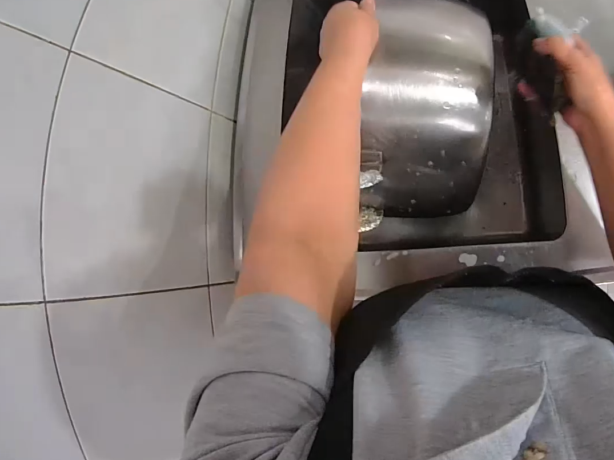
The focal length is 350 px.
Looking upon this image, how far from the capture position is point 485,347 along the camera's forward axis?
0.623 feet

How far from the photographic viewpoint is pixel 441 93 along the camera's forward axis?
0.372 meters

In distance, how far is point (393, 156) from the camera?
1.370ft

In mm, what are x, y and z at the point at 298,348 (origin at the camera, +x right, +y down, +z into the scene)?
(-8, 72, 209)

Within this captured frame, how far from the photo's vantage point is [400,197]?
1.538 feet

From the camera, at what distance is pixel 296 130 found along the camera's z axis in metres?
0.309

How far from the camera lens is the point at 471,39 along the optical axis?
36.5 centimetres

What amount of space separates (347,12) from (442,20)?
0.136m

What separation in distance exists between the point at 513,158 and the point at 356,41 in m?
0.485

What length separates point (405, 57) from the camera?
380mm

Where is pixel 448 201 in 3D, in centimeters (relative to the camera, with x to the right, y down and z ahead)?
(19.5, -4.0, 46.1)

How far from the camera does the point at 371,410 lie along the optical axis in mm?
168

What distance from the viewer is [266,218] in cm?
28.9

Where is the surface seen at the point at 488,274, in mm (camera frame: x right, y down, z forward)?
(107, 28, 190)
